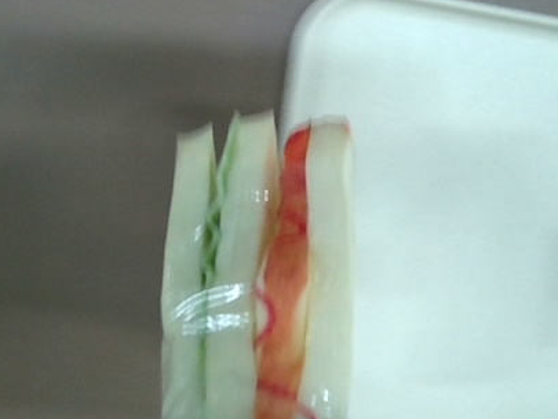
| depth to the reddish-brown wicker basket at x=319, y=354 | Reddish-brown wicker basket not visible. |
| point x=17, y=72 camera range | 282 mm. |
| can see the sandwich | Yes. |
